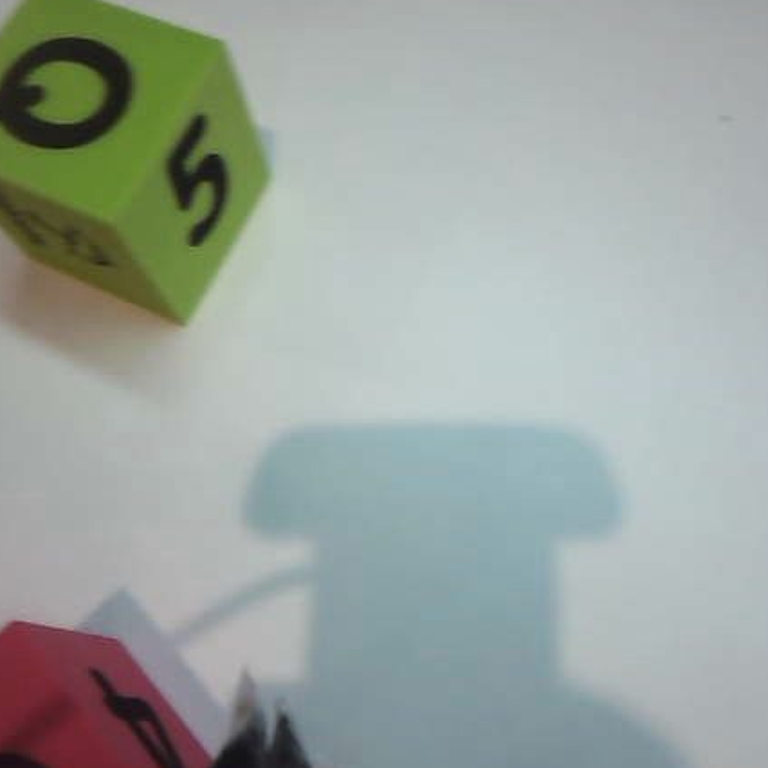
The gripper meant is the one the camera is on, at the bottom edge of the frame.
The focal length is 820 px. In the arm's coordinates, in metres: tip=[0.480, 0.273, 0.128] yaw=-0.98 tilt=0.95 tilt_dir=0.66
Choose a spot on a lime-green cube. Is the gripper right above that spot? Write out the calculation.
Lime-green cube: at (100, 130)
Where the gripper would land: (348, 745)
Offset right in the picture ≈ -0.050 m
Offset up in the picture ≈ 0.121 m
Picture right, in the arm's axes = (cos(yaw), sin(yaw)) = (cos(-0.98), sin(-0.98)) = (0.557, -0.830)
Picture up, in the arm's axes = (-sin(yaw), cos(yaw)) = (0.830, 0.557)
Move = offset right × picture right + offset up × picture up = -0.050 × (0.557, -0.830) + 0.121 × (0.830, 0.557) = (0.073, 0.109) m
Goal = tip + move = (0.480, 0.273) + (0.073, 0.109) = (0.553, 0.382) m
Length of the move = √(0.073² + 0.109²) = 0.131 m
Lined up (within 0.02 m)? 0.131 ≥ 0.02, so no
